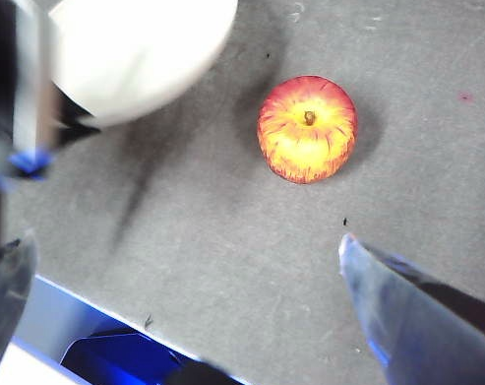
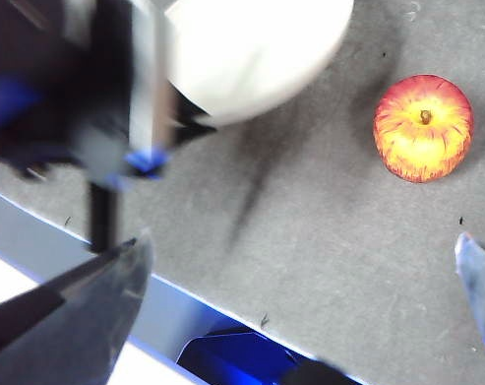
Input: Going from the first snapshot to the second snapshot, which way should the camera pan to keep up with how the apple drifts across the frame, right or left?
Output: Right.
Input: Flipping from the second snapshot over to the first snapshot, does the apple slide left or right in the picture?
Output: Left.
